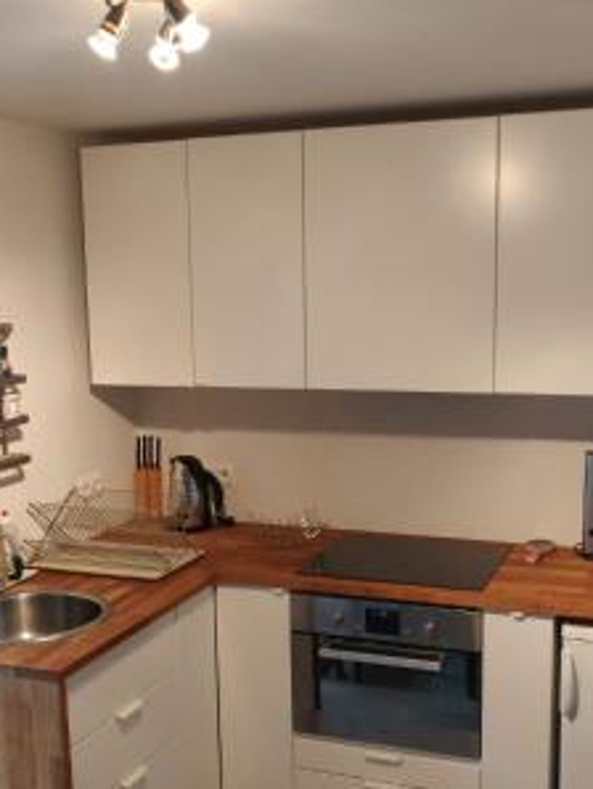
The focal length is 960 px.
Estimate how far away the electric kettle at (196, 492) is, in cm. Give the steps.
Opposite edges: (191, 454), (191, 532)
Actual size ≈ 29.1 cm
Size in the image = 532 - 454 = 78 px
Depth = focal length × actual size / size in the image = 960 × 29.1 / 78 = 358.2 cm
